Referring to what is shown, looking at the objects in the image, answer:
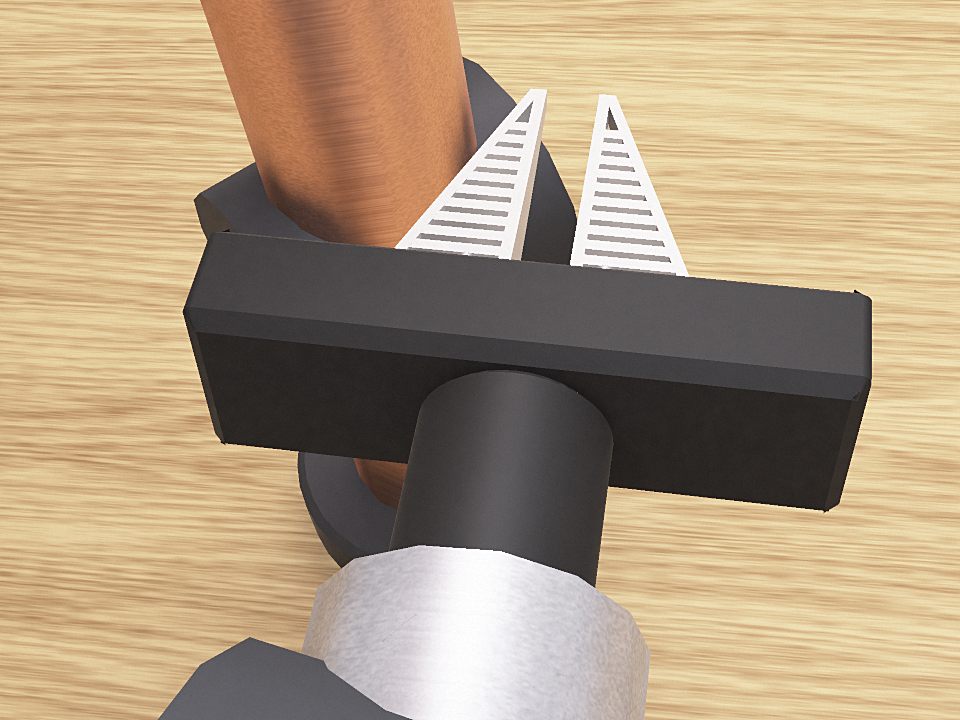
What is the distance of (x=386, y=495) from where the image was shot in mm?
684

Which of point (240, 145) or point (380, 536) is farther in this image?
point (240, 145)

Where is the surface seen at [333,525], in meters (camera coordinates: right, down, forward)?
(-0.064, 0.072, 0.691)

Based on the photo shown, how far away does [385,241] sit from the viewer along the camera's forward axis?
0.529 metres

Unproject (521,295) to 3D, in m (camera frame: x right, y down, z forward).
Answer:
(0.010, -0.015, 0.373)

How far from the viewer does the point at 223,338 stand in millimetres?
374

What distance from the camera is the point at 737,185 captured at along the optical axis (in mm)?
816

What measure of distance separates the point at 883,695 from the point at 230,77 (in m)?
0.374

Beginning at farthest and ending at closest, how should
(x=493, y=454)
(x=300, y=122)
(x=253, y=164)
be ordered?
(x=253, y=164)
(x=300, y=122)
(x=493, y=454)

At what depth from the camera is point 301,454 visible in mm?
714

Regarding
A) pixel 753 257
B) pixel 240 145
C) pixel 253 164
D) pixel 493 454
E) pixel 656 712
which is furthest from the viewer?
pixel 240 145

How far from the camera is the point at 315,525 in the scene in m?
0.706

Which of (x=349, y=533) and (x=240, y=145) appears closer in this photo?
(x=349, y=533)

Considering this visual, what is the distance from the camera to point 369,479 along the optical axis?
0.685 meters

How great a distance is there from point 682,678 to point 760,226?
24.5cm

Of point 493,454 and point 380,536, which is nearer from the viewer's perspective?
point 493,454

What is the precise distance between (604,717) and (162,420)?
49.6 centimetres

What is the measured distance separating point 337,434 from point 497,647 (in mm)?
107

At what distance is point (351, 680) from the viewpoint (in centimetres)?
30.8

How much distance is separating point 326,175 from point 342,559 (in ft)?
0.808

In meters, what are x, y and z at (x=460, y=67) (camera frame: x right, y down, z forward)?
(-0.006, -0.094, 0.512)

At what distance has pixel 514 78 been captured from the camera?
87.3 centimetres

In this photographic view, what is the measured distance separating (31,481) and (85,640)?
9.2 centimetres
